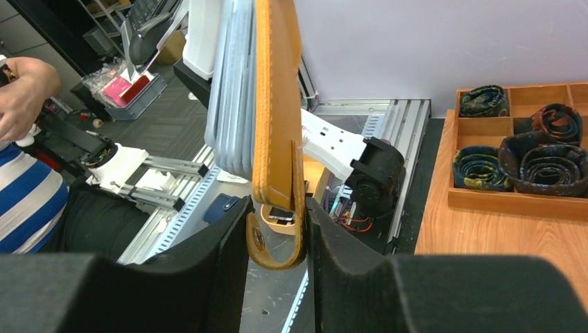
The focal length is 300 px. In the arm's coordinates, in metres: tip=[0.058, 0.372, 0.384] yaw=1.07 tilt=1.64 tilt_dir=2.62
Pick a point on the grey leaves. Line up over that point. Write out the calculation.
Grey leaves: at (232, 104)
Going straight down, the gripper lands: below the image
Gap right in the image ≈ -0.005 m
Gap up in the image ≈ 0.018 m
Image right, in the arm's axes = (cos(yaw), sin(yaw)) = (cos(1.07), sin(1.07)) = (0.480, 0.877)
Image up, in the arm's axes = (-sin(yaw), cos(yaw)) = (-0.877, 0.480)
Move = gap right × image right + gap up × image up = -0.005 × (0.480, 0.877) + 0.018 × (-0.877, 0.480) = (-0.018, 0.004) m
Target = tip + move = (0.058, 0.372) + (-0.018, 0.004) = (0.040, 0.376) m
Length of the move = √((-0.018)² + 0.004²) = 0.018 m
Already lined up (within 0.02 m)? 0.018 < 0.02, so yes
